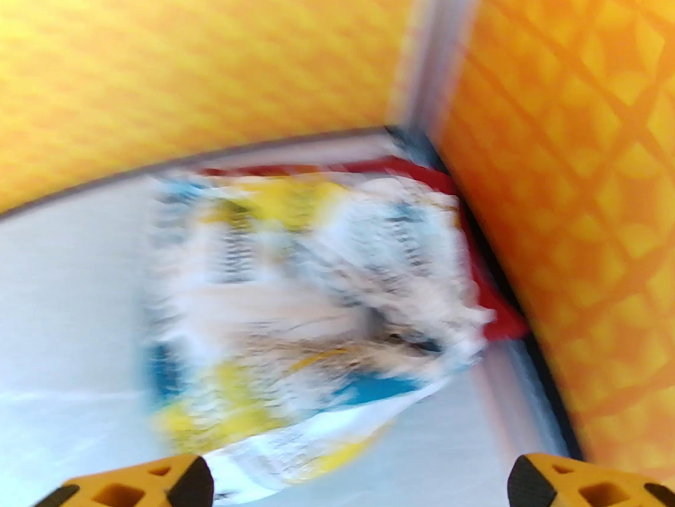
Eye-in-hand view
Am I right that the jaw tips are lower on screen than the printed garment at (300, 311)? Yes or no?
Yes.

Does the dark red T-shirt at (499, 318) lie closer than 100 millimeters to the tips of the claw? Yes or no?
No.

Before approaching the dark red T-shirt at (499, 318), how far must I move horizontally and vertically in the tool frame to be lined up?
To center the dark red T-shirt at (499, 318) on the tool axis, the gripper moves 13.8 centimeters right and 12.2 centimeters down.

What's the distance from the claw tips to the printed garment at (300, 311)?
From the end effector fingertips to the printed garment at (300, 311) it is 17.5 centimeters.

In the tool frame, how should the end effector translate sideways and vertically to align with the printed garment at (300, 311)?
To center the printed garment at (300, 311) on the tool axis, the gripper moves 3.4 centimeters left and 6.1 centimeters down.

